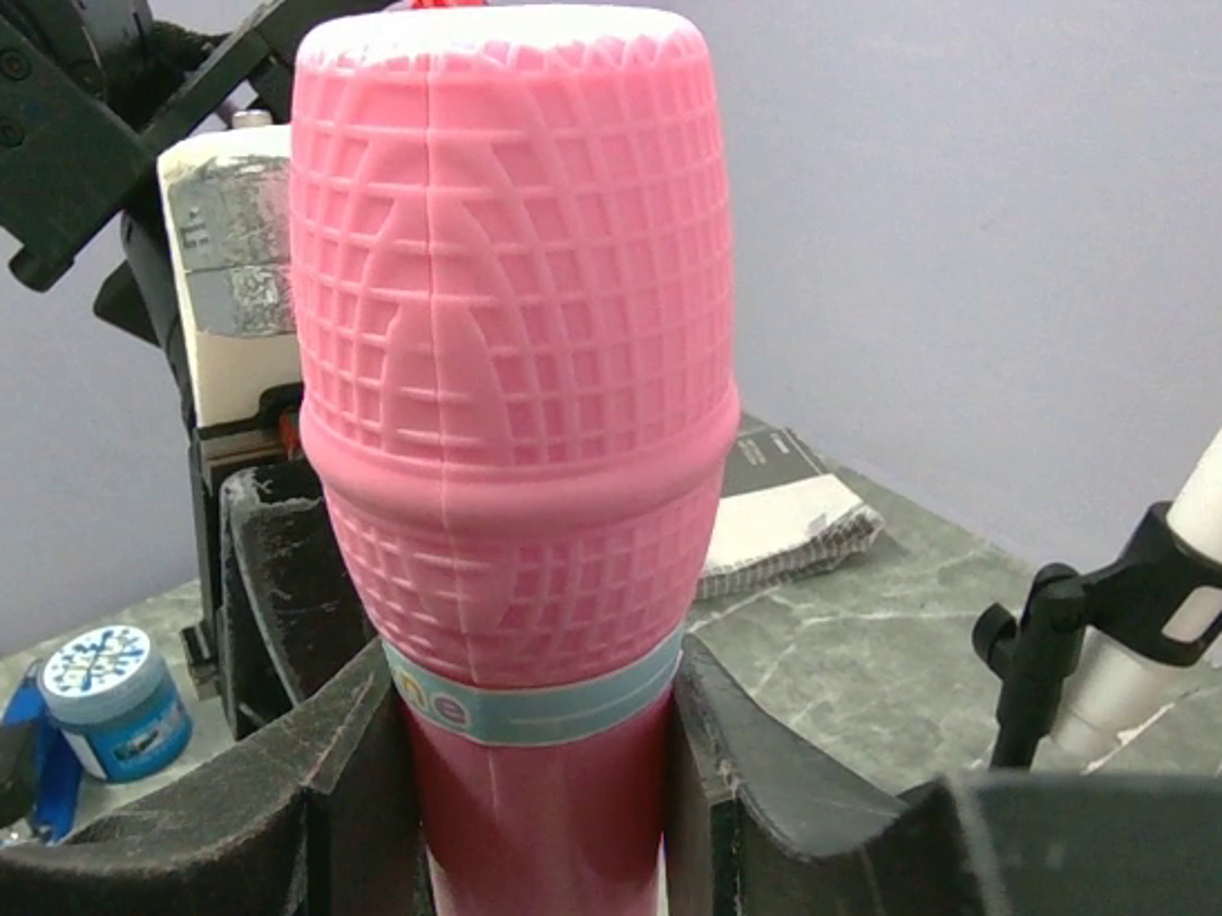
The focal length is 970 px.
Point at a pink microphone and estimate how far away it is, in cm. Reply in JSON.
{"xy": [512, 213], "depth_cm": 7.1}
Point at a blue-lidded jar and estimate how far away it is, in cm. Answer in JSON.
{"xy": [117, 709], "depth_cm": 53.9}
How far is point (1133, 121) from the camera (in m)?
0.507
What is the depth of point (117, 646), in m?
0.555
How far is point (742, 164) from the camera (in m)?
0.769
